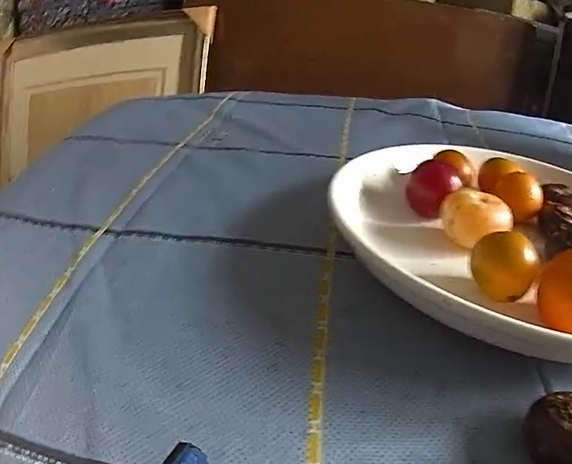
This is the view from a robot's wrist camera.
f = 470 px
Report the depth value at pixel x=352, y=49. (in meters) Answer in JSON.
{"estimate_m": 1.118}

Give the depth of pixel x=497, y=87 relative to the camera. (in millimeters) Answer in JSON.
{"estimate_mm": 1107}

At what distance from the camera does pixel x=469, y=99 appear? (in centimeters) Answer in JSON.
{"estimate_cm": 113.0}

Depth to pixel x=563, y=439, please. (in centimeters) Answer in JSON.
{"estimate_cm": 13.9}

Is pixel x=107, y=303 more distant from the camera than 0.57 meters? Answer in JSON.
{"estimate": false}

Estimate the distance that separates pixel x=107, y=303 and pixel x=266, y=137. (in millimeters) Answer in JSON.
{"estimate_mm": 274}

